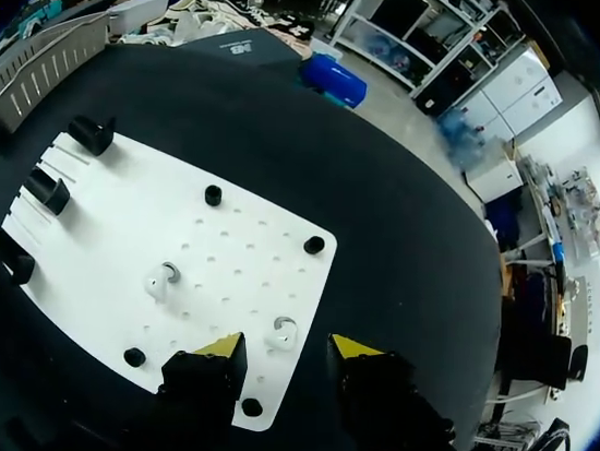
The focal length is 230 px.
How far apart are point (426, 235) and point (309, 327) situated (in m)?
0.18

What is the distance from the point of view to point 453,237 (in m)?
0.27

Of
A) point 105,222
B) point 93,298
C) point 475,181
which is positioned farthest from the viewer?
point 475,181

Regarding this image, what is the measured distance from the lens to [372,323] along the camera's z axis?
17.5 cm

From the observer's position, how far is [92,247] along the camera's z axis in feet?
0.36

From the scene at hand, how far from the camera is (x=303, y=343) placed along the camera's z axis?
14.3 cm

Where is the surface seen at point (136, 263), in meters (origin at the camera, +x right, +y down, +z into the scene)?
(-0.106, 0.022, 0.122)

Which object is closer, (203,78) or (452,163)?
(203,78)

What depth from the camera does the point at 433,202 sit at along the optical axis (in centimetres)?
27.5

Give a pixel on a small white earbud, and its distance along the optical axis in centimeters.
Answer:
(283, 327), 13.4 centimeters

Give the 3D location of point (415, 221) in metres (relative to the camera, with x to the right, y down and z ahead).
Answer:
(0.133, -0.008, 0.243)

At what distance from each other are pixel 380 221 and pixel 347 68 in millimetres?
2489

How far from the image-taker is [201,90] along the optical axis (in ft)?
0.68

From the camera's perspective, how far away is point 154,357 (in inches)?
4.10

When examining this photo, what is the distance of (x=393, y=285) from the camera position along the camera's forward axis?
0.647 feet

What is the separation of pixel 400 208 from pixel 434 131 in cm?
266.5

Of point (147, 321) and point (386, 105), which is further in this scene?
point (386, 105)

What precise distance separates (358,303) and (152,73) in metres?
0.35

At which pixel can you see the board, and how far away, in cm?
(207, 249), 14.3 cm
